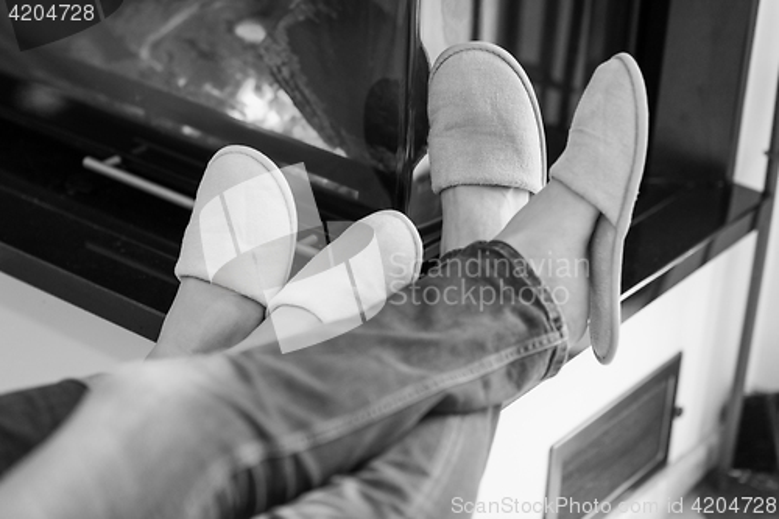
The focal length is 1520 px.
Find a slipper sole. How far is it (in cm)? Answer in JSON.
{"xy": [617, 233], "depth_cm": 127.4}
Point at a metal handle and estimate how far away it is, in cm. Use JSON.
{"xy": [169, 194], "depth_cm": 159.9}
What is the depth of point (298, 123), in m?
1.497
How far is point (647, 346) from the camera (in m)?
1.566
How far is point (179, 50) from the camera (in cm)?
156.0
